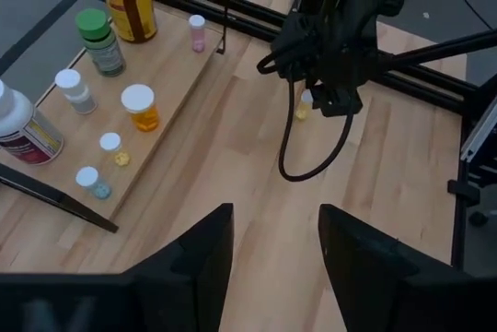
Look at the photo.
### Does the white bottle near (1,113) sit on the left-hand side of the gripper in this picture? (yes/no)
yes

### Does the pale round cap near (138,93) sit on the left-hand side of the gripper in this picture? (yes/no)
yes

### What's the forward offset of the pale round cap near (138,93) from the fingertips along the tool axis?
33.6 cm ahead.

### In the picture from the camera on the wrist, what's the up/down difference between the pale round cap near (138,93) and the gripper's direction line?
Just 1.2 cm up.

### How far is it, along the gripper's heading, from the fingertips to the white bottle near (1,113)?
Around 23.9 cm to go.

